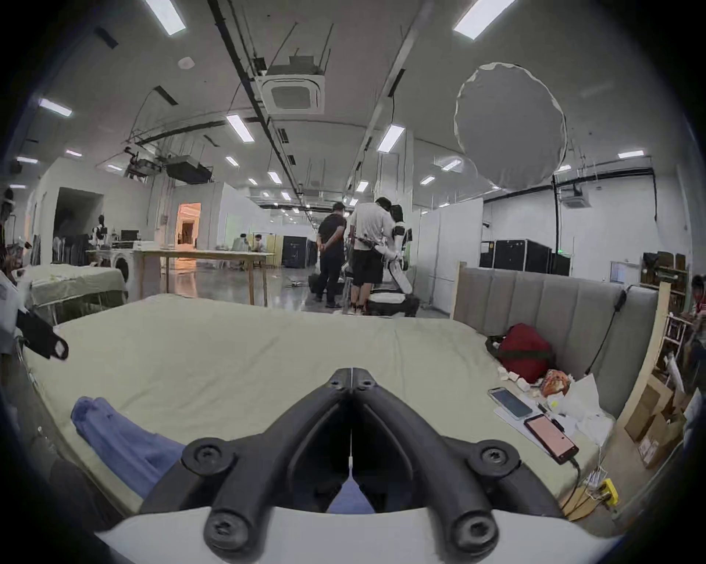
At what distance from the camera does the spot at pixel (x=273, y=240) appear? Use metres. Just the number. 7.46
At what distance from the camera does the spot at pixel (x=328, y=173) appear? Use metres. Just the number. 8.19
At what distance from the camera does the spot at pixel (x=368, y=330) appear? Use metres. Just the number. 0.96
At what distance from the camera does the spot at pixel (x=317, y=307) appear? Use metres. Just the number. 3.04
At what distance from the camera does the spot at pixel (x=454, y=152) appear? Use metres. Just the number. 5.94
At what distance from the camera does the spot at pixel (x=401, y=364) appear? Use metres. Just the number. 0.63
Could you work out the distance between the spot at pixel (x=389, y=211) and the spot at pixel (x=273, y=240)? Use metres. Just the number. 5.97
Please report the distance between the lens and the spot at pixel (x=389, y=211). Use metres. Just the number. 2.68
